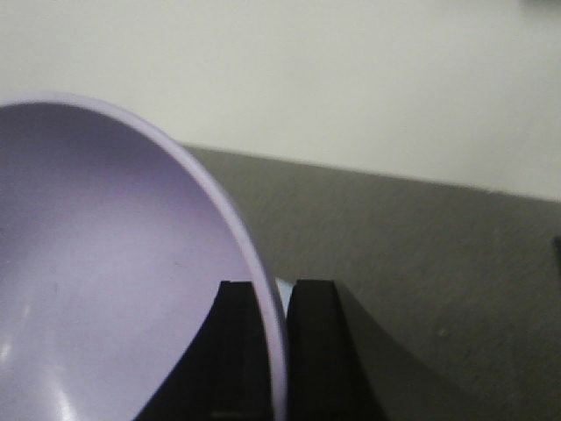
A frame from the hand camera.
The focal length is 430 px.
(1) For this image, determine the depth of the point at (17, 60). No need to be exact. Reply in plain English.
Solution: Roughly 80 cm from the viewpoint.
(2) Farther one, the point at (374, 93) or the point at (147, 297)? Reply in plain English.
Solution: The point at (374, 93), it's more distant.
(3) What distance separates the point at (431, 62) from the camera? No need to be exact. Reply in plain English.
Solution: About 56 cm.
(4) How far is it from the point at (431, 62) over to the point at (437, 313)? No need to be exact. Reply in plain English.
Solution: Somewhere around 32 cm.
(5) Who's farther from the camera here, the point at (437, 313) or the point at (316, 308)? Reply in plain English.
Solution: That's the point at (437, 313).
